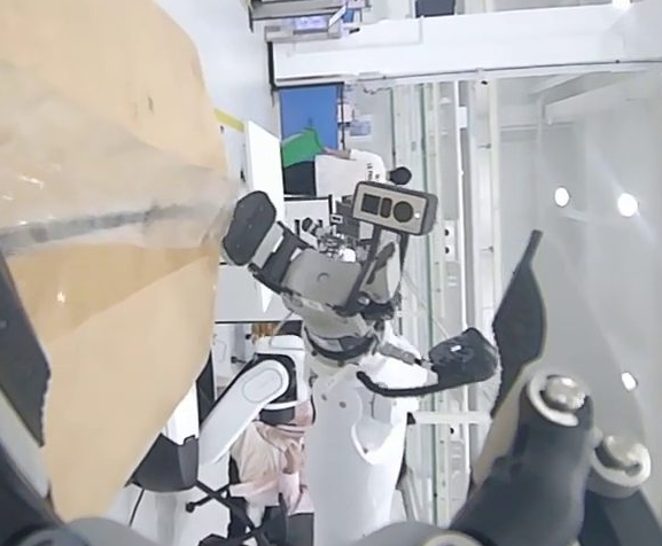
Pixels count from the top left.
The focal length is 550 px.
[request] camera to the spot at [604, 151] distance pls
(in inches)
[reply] 222.3 in
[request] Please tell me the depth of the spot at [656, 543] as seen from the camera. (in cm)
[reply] 8.3 cm
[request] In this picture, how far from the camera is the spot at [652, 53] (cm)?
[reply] 443.7 cm
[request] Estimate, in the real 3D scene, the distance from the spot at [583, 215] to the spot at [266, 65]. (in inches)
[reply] 146.6 in
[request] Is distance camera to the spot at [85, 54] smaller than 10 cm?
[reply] no
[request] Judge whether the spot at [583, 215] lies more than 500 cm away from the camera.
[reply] yes
